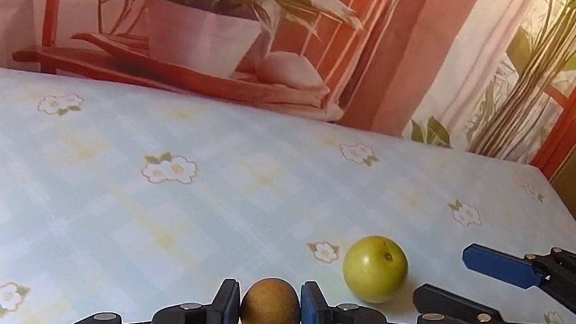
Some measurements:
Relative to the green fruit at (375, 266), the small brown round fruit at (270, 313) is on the left in the image.
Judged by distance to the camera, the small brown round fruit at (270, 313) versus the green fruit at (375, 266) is closer.
